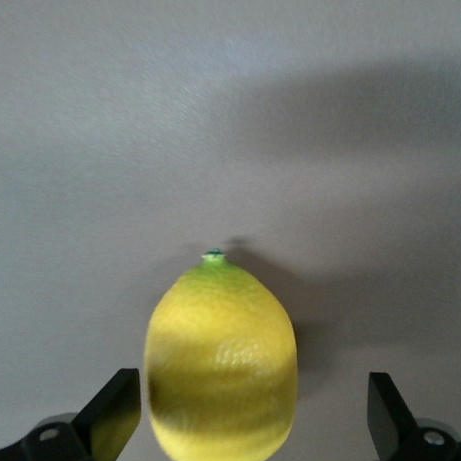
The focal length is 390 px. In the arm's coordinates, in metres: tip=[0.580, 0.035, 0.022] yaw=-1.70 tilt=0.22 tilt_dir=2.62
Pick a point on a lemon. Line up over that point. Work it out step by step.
Lemon: pixel (221, 370)
Going straight down, the gripper lands at: (254, 390)
Offset right in the image ≈ -0.007 m
Offset up in the image ≈ 0.027 m
Image right, in the arm's axes = (cos(yaw), sin(yaw)) = (cos(-1.70), sin(-1.70)) = (-0.129, -0.992)
Image up, in the arm's axes = (-sin(yaw), cos(yaw)) = (0.992, -0.129)
Move = offset right * image right + offset up * image up = -0.007 * (-0.129, -0.992) + 0.027 * (0.992, -0.129) = (0.028, 0.003) m
Target = tip + move = (0.580, 0.035) + (0.028, 0.003) = (0.608, 0.038) m
Distance to move = sqrt(0.028^2 + 0.003^2) = 0.028 m
Already lined up (within 0.02 m)? 0.028 >= 0.02, so no
